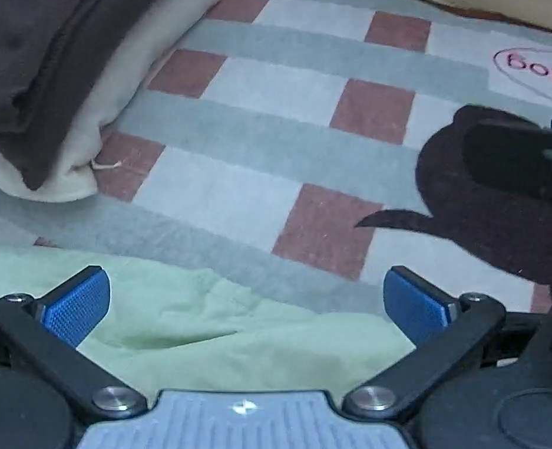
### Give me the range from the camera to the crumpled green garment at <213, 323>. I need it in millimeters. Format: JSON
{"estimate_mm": 289}

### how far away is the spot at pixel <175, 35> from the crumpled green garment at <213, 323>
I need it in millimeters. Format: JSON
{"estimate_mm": 322}

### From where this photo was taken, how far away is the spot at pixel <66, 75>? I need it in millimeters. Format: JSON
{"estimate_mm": 310}

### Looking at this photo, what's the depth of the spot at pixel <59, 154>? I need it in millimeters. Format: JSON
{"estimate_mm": 330}

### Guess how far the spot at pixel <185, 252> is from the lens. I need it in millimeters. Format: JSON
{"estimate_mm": 337}

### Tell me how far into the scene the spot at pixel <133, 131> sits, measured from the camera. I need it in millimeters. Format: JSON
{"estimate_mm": 407}

